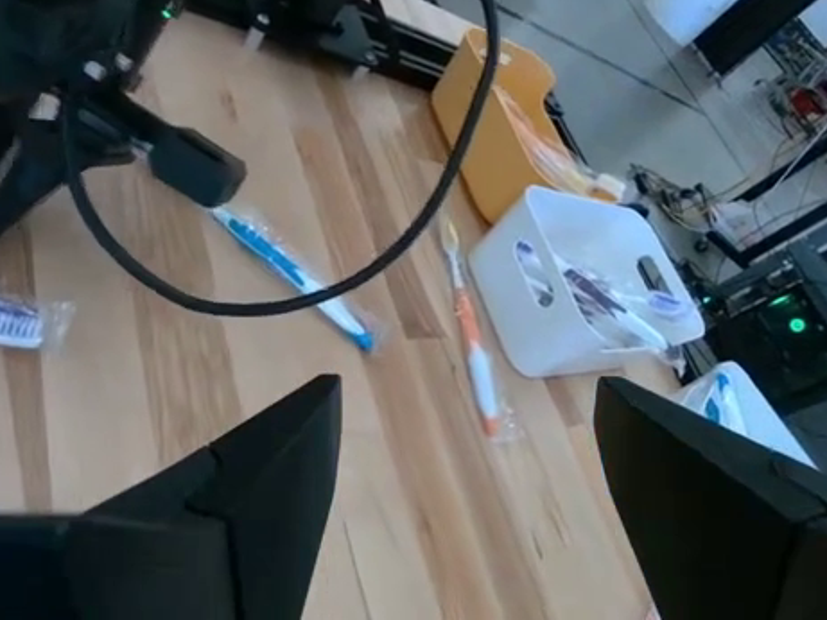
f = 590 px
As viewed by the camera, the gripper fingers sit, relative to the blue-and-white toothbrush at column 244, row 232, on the right.
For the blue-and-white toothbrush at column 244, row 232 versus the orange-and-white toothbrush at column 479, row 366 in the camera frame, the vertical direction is up.
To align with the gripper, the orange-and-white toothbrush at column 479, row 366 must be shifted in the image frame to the left.
